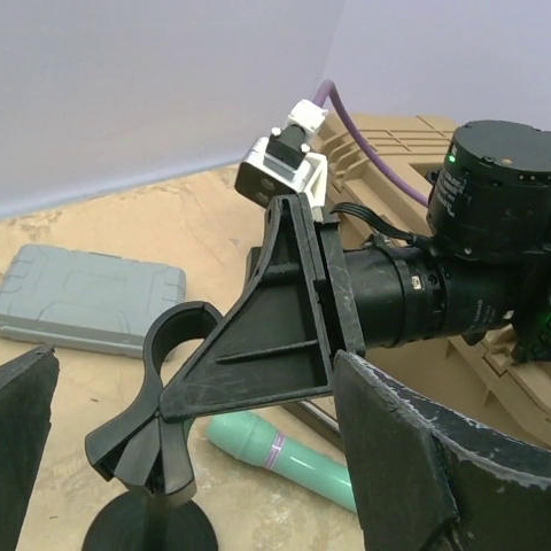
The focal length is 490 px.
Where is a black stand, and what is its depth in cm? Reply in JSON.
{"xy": [172, 528], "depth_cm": 41.1}
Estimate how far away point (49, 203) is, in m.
0.715
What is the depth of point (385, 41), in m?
0.843
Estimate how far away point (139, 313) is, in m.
0.525
